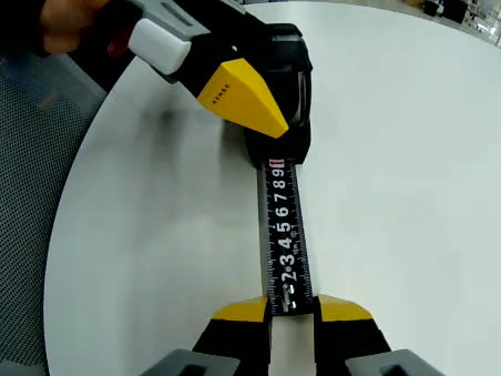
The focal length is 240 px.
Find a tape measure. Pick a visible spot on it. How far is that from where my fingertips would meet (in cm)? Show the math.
Where the fingertips would meet: at (290, 294), depth ≈ 12.5 cm
Tape measure: at (288, 281), depth ≈ 11.7 cm
Forward = object depth - fingertip depth = 11.7 - 12.5 = -0.8 cm
Right of the fingertips ≈ -0.1 cm
Down from the fingertips ≈ -1.2 cm
Straight-line distance = sqrt(forward^2 + right^2 + down^2) = sqrt((-0.8)^2 + (-0.1)^2 + (-1.2)^2) = 1.4 cm
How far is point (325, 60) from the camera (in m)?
0.250
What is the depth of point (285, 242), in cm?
13.0
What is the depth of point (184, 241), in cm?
14.3
